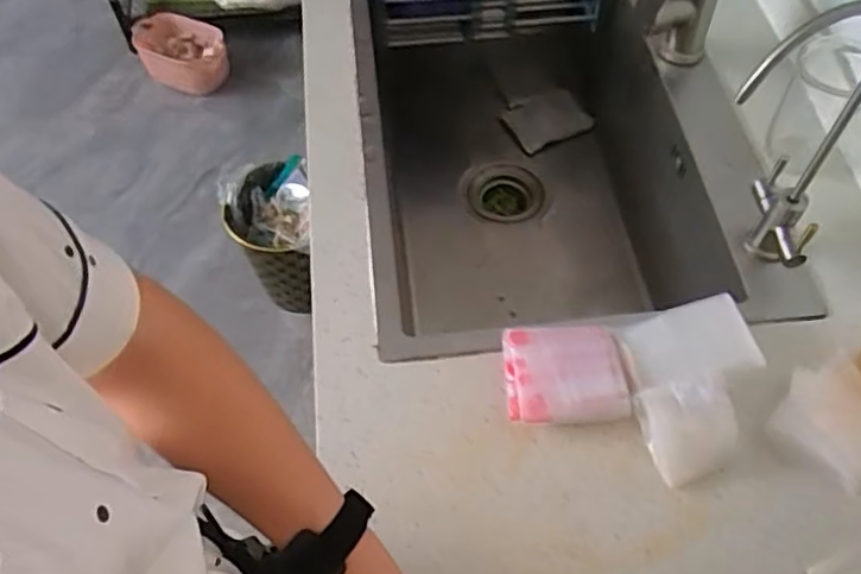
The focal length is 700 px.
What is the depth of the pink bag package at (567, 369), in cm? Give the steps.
Endpoints: (502, 373), (628, 373)
Real size ≈ 11.0 cm
Apparent size = 628 − 502 = 126 px
Distance = focal length × real size / apparent size = 700 × 11.0 / 126 = 61.1 cm
